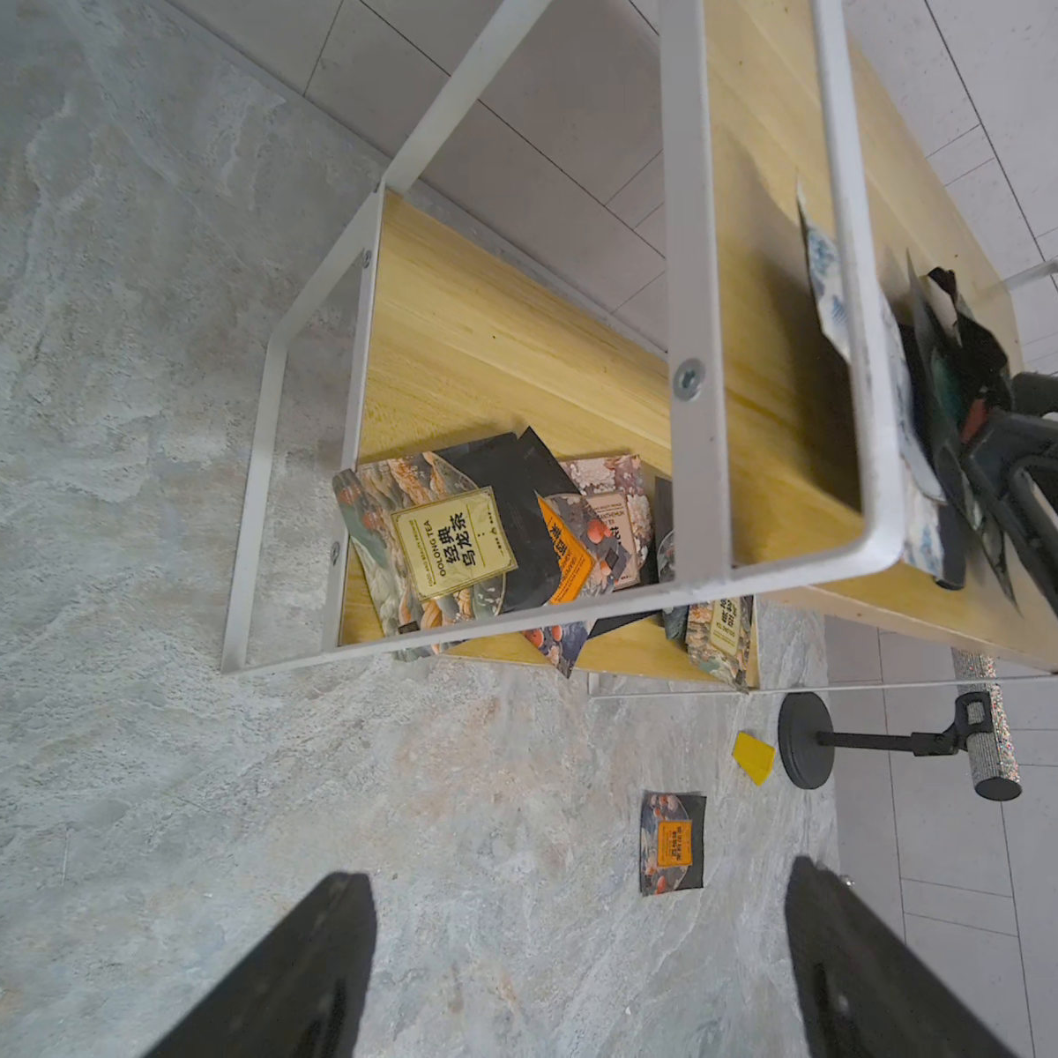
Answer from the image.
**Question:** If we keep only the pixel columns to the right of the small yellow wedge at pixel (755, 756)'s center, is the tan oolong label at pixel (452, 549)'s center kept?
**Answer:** No

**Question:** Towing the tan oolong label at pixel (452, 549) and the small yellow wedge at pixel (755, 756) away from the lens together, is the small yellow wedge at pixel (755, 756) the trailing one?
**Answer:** No

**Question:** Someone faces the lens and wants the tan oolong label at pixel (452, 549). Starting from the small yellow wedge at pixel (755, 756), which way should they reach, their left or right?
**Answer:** Right

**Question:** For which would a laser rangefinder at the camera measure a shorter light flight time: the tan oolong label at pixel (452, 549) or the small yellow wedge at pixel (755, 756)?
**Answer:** The tan oolong label

